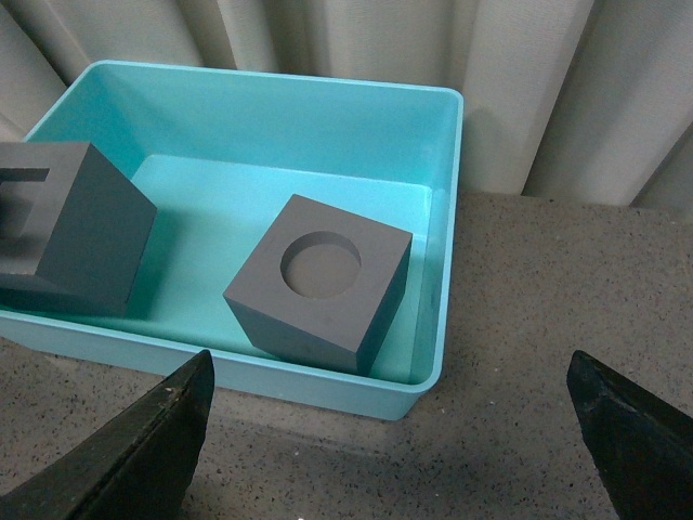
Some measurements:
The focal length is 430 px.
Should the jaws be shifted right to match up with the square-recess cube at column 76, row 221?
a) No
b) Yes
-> a
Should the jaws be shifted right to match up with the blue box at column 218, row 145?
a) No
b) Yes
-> a
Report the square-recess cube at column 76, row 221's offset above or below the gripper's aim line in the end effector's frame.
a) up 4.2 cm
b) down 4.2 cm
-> b
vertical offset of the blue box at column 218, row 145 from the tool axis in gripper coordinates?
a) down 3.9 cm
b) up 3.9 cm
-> a
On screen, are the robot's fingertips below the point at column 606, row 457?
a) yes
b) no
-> b
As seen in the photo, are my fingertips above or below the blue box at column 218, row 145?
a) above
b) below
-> b
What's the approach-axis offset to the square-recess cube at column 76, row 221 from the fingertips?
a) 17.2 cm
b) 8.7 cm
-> a
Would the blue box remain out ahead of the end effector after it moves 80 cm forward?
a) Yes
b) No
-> b
